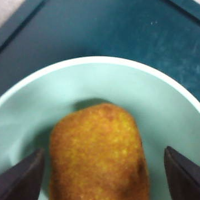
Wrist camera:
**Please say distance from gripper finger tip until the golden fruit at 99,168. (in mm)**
Around 8 mm.

